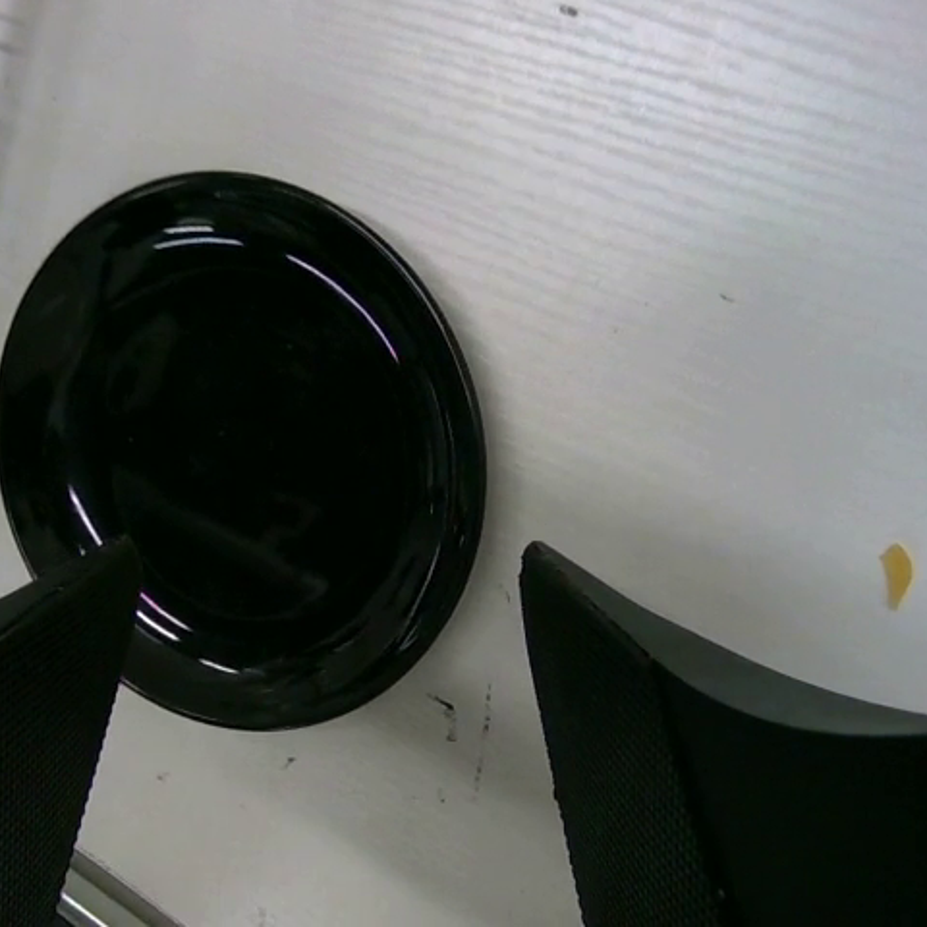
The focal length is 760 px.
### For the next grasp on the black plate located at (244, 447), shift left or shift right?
left

